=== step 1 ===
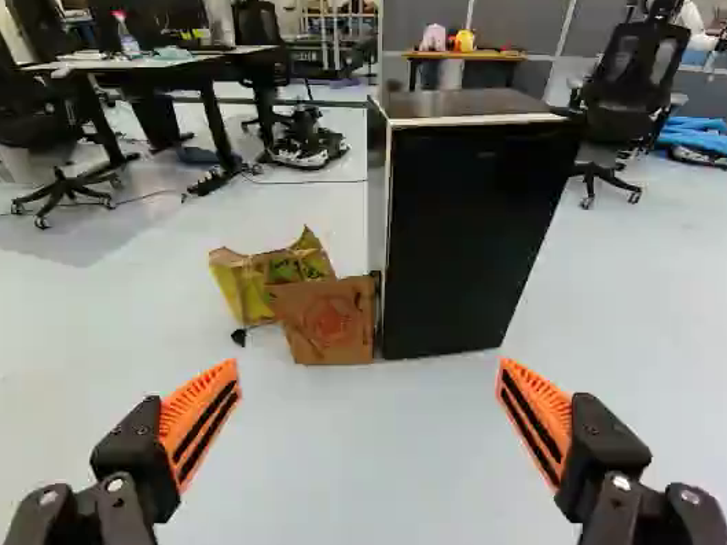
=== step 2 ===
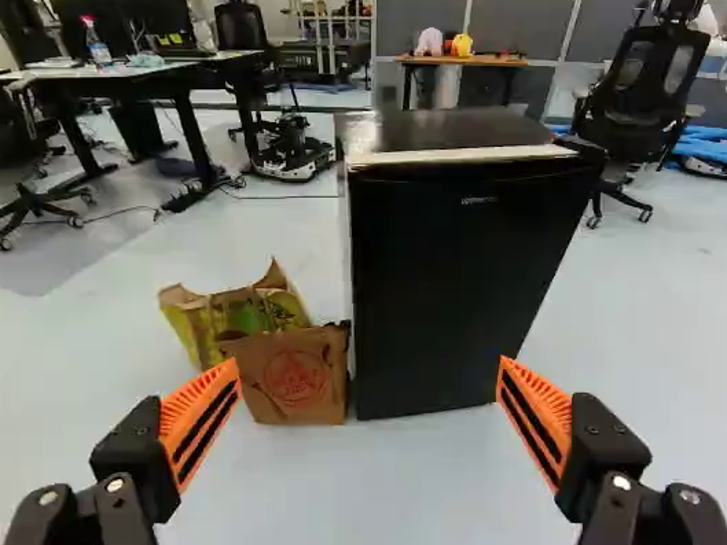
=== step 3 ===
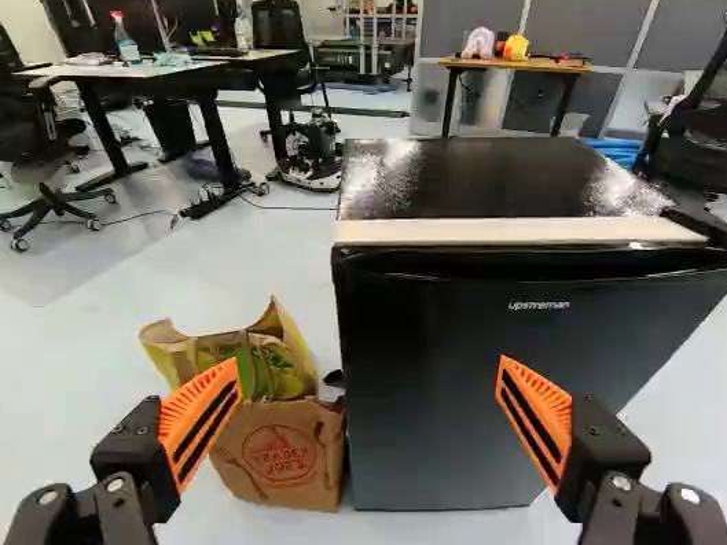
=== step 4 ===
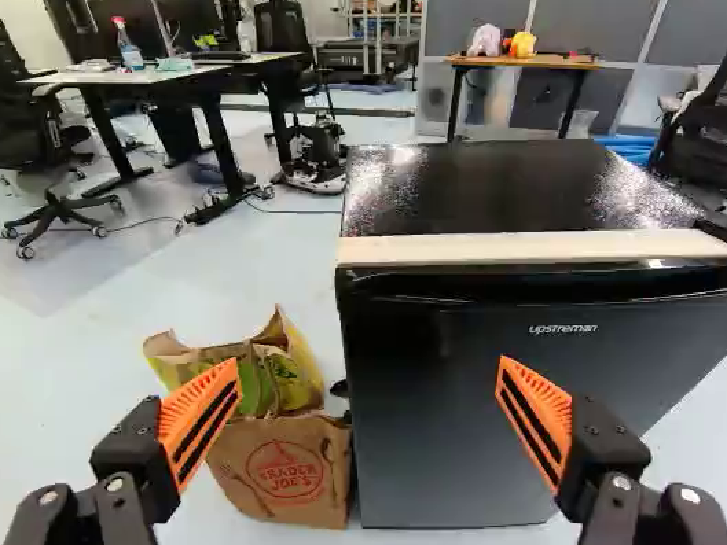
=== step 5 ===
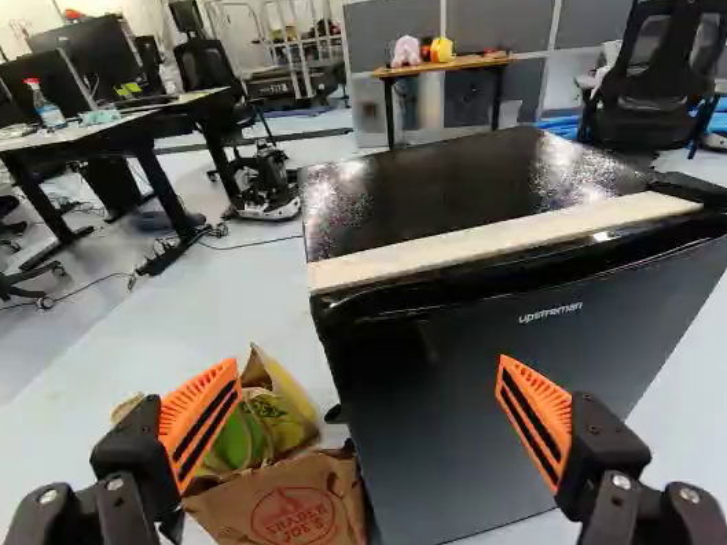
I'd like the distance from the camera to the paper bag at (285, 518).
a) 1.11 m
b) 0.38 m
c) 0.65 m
c
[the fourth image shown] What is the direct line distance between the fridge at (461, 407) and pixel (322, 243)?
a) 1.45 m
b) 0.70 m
a
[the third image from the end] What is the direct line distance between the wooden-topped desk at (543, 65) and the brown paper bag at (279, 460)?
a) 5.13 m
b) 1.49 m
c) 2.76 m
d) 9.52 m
c
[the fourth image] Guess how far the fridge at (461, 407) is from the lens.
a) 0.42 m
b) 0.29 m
a
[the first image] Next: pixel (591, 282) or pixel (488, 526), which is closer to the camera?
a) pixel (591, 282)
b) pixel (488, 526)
b
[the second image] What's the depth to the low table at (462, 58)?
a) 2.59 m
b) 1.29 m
a
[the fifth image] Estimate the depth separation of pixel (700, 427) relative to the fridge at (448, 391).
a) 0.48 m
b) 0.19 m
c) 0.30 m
a
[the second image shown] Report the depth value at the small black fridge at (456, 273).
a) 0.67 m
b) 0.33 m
a
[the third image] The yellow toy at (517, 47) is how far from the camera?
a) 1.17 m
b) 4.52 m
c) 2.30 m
c
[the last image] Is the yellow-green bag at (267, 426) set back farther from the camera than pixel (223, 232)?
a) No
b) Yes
a
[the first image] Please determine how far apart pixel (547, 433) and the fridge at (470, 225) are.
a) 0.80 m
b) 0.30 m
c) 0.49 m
a
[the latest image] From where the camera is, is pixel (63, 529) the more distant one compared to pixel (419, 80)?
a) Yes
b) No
b
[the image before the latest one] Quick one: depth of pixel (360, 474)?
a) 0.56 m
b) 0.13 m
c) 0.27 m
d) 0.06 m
a
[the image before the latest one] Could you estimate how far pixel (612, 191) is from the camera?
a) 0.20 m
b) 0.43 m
b
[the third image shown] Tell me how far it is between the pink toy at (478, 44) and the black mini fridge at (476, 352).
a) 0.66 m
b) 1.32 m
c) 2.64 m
c
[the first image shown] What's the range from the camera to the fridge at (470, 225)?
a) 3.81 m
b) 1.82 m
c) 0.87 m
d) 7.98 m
c
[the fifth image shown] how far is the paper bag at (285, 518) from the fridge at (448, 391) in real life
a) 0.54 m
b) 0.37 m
a
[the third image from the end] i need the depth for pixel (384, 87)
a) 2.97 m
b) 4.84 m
b
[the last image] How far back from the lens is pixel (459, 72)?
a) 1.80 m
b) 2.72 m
b
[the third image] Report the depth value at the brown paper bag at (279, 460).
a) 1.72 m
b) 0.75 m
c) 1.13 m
b
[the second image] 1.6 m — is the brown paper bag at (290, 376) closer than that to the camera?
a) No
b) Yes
b
